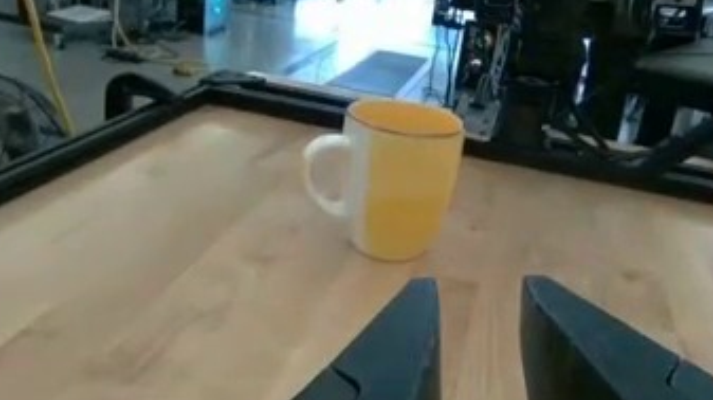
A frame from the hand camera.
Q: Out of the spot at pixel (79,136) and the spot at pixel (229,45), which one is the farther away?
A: the spot at pixel (229,45)
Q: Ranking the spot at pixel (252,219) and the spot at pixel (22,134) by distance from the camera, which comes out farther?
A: the spot at pixel (22,134)
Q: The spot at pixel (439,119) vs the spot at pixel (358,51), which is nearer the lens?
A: the spot at pixel (439,119)
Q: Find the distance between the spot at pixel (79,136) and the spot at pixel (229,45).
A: 4.17 m
